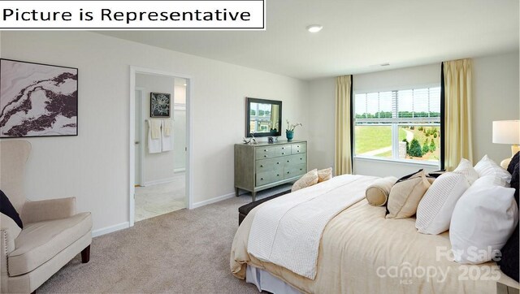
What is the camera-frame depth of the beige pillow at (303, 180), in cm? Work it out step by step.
Edges: (291, 188), (318, 177)
Actual size across the line of sight ≈ 33.0 cm
Apparent size = √((318 - 291)² + (188 - 177)²) = 29 px
Focal length ≈ 260 px
Distance from the camera = focal length · actual size / apparent size = 260 · 33.0 / 29 = 295.9 cm
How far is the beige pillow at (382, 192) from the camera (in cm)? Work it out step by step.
Edges: (388, 176), (373, 206)
Actual size across the line of sight ≈ 26.5 cm
Apparent size = √((388 - 373)² + (206 - 176)²) = 34 px
Distance from the camera = focal length · actual size / apparent size = 260 · 26.5 / 34 = 202.6 cm
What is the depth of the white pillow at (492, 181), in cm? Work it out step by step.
Edges: (471, 184), (509, 184)
Actual size across the line of sight ≈ 23.3 cm
Apparent size = 509 - 471 = 38 px
Distance from the camera = focal length · actual size / apparent size = 260 · 23.3 / 38 = 159.4 cm
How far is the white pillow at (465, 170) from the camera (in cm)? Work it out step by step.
Edges: (458, 163), (477, 179)
Actual size across the line of sight ≈ 19.2 cm
Apparent size = √((477 - 458)² + (179 - 163)²) = 25 px
Distance from the camera = focal length · actual size / apparent size = 260 · 19.2 / 25 = 199.7 cm
